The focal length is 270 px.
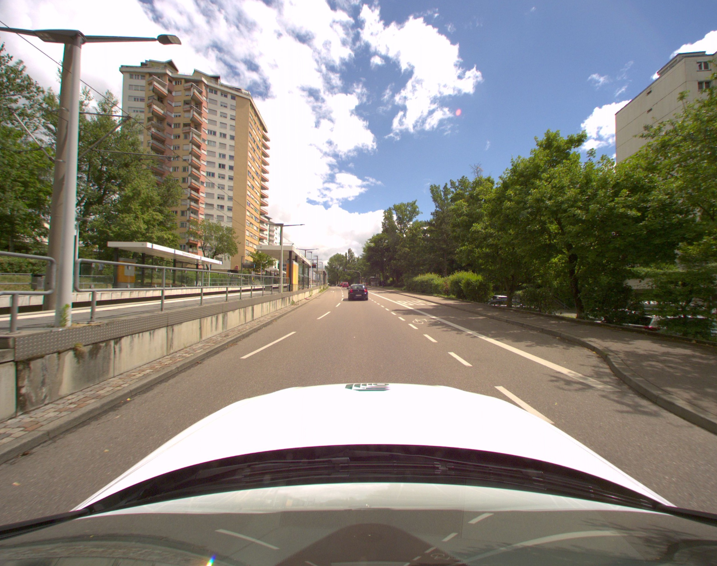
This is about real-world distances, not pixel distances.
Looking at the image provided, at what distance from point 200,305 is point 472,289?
16430 millimetres

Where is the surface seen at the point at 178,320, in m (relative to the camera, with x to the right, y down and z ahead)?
(-3.80, 0.78, 5.77)

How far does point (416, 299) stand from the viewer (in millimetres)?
23389

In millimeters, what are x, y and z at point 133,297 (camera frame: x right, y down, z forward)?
(-13119, 871, 15948)

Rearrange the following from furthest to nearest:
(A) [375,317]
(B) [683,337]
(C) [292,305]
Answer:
(C) [292,305], (A) [375,317], (B) [683,337]

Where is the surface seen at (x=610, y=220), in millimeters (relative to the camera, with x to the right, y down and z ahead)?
(7729, -1894, 8042)

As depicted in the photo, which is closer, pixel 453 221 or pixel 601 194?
pixel 601 194

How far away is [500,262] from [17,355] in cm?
1668

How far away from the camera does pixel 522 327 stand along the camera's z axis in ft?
28.3

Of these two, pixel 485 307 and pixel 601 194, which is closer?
pixel 601 194

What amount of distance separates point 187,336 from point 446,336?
6.41 metres

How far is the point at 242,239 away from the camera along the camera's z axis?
239ft

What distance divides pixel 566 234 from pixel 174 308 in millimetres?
11151

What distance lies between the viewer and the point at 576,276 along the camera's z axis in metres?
9.66

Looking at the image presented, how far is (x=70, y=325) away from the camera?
3.67 m

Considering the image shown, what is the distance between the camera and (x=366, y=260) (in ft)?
232

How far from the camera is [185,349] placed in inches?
233

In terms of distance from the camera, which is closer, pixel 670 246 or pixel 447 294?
pixel 670 246

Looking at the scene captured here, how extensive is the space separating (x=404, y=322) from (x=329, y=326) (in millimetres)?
2834

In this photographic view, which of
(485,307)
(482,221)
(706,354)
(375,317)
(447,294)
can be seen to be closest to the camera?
(706,354)

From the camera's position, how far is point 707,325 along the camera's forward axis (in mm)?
6220

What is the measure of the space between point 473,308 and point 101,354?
13.9 m

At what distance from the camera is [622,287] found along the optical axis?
841 centimetres
